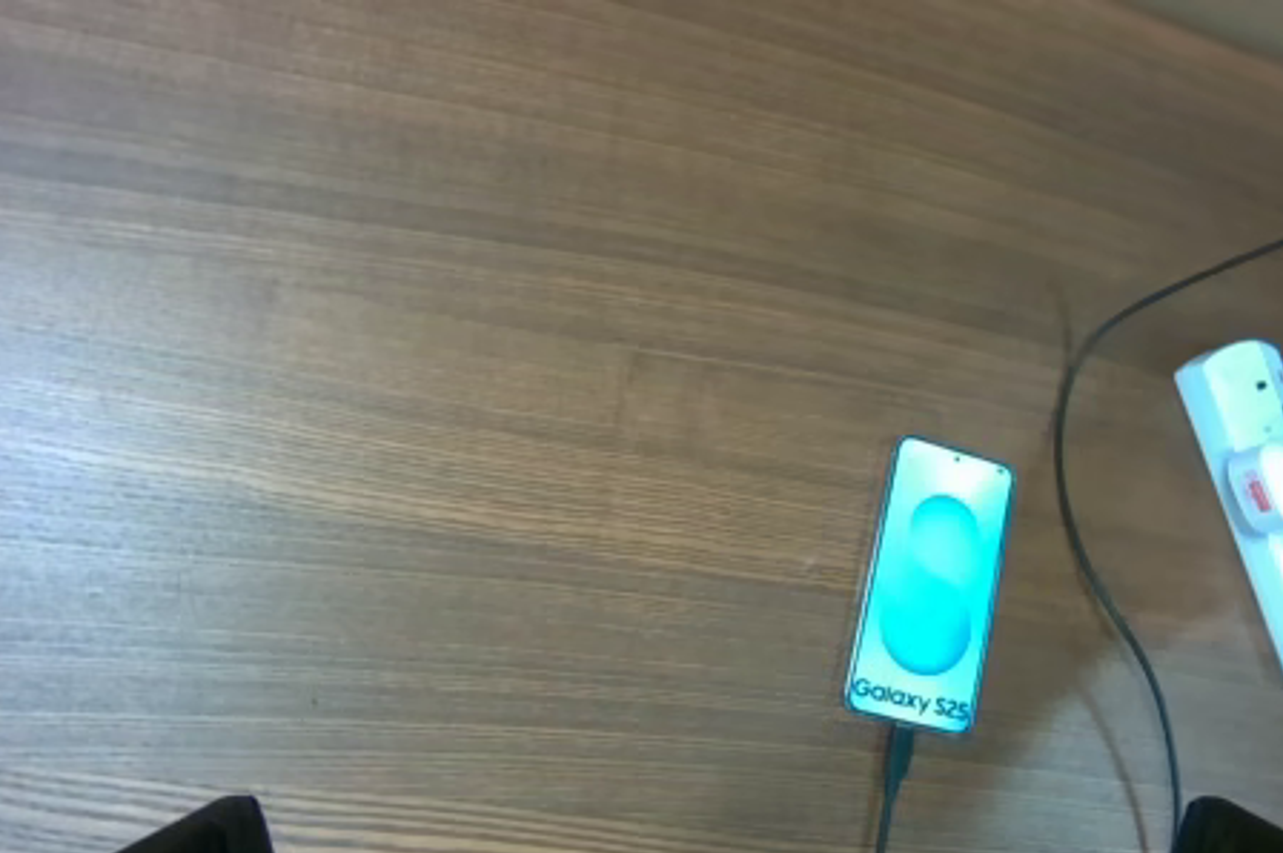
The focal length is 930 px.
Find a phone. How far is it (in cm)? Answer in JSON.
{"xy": [932, 588], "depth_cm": 48.2}
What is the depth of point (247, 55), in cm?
42.9
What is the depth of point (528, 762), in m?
0.423
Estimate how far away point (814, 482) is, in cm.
47.8
